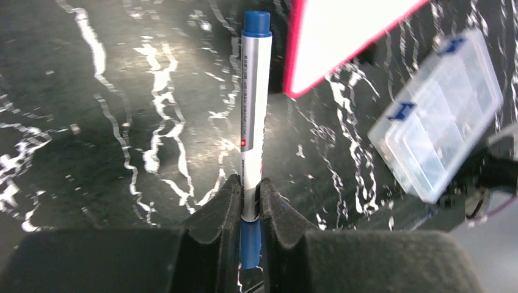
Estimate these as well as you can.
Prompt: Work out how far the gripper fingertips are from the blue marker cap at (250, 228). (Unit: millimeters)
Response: 26 mm

